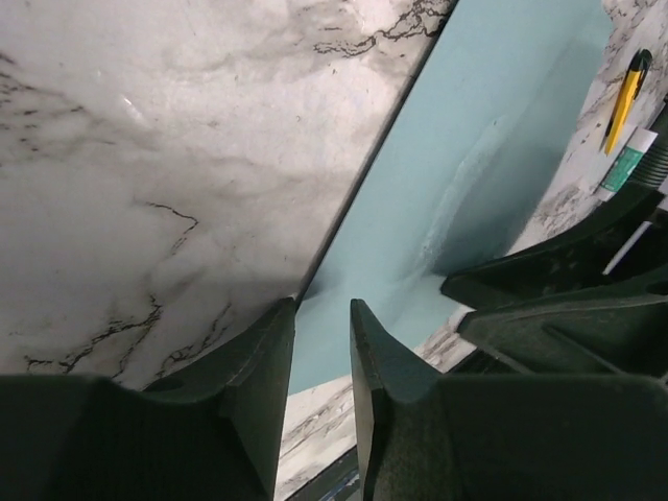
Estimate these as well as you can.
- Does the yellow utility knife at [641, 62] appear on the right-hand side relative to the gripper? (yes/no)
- Yes.
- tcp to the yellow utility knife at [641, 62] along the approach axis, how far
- 19.8 centimetres.
